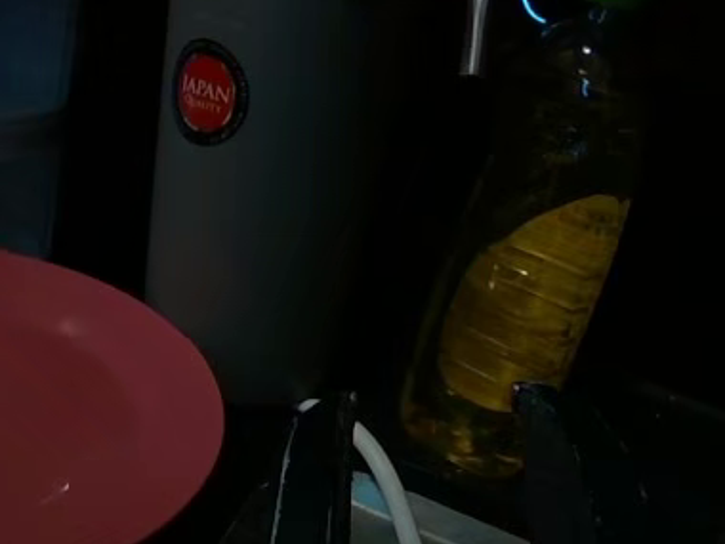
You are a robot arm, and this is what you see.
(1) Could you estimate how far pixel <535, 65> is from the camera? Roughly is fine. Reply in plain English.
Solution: Its depth is about 38 centimeters.
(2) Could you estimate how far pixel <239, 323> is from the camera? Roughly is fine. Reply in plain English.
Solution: Its depth is about 39 centimeters.
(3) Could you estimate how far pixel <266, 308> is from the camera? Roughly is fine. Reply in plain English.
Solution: Its depth is about 39 centimeters.
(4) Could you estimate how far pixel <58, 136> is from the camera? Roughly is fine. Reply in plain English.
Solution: Its depth is about 46 centimeters.
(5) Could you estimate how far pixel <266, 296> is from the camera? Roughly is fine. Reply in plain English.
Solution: Its depth is about 39 centimeters.
